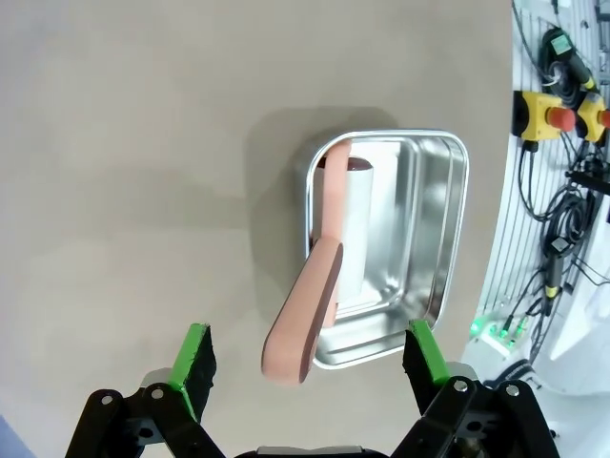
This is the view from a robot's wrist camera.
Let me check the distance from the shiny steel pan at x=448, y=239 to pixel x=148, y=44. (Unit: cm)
I get 26.5 cm.

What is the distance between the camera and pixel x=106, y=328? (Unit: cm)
Around 24.9 cm.

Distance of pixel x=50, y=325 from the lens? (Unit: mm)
Its depth is about 231 mm.

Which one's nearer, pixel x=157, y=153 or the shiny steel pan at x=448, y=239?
Pixel x=157, y=153 is the nearer one.

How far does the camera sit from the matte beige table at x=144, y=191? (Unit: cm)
The depth is 22.3 cm.

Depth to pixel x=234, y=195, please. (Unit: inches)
Approximately 9.7 in.

